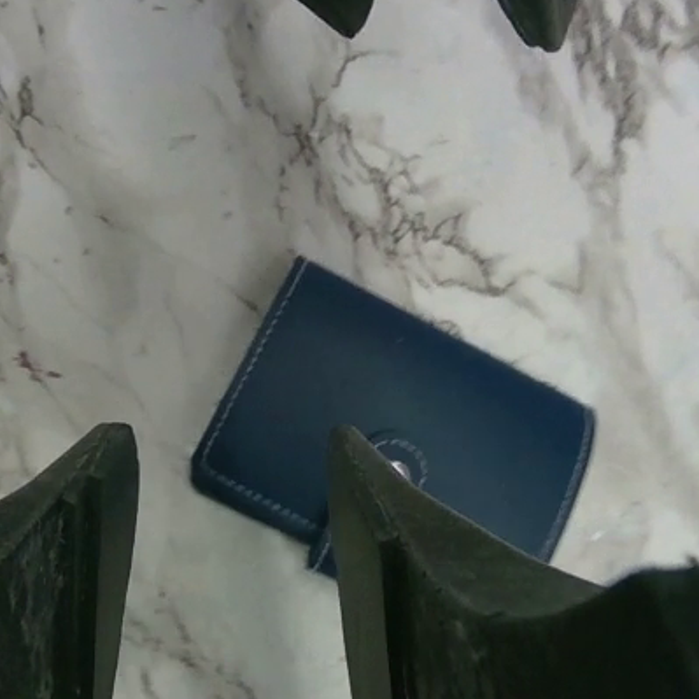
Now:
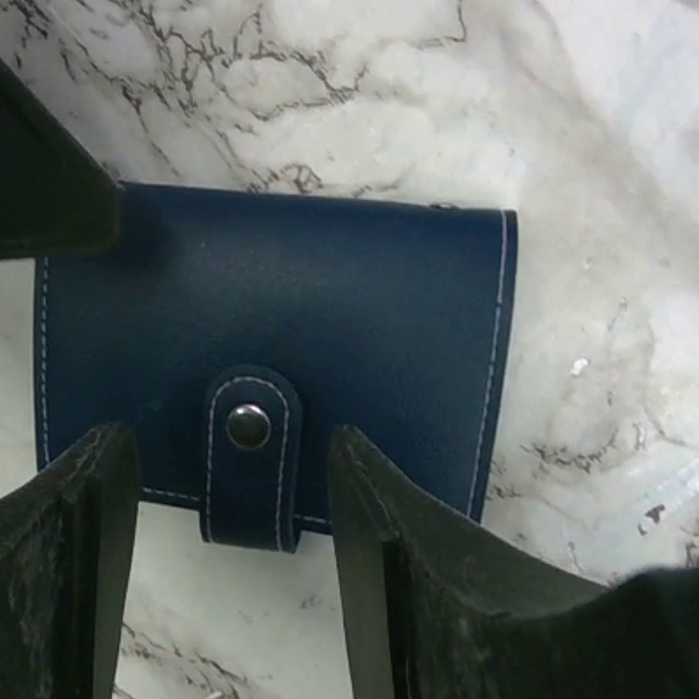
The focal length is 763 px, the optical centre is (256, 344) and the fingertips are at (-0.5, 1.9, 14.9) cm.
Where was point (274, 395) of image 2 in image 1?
[417, 461]
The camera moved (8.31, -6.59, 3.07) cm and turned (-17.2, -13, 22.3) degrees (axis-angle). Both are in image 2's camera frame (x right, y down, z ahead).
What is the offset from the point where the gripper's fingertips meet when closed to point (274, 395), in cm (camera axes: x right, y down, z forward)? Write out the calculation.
Same point in image 1: (417, 461)
Lens distortion: small
Without the rotation = (417, 461) rotated by (17.2, 13, -22.3) degrees = (600, 122)
Parallax in x = 600 - 274 = 326 px
Pixels from centre = 600 - 256 = 344 px
Depth = (focal length · move right - pixels from centre · move ahead) / parallax = (763 · 8.31 - 344 · 3.07) / 326 = (6340.53 - 1056.08) / 326 = 5284.45 / 326 = 16.2 cm
Right of the camera = (x - centre x) · depth / focal length = (274 - 256) · 16.2 / 763 = 0.4 cm
Down from the camera = (y - centre y) · depth / focal length = (395 - 344) · 16.2 / 763 = 1.1 cm
Offset = (right, down, depth) - fingertips = (0.4, 1.1, 16.2) - (-0.5, 1.9, 14.9) = (0.9, -0.8, 1.3) cm
Is that point where the fingertips would close? maybe
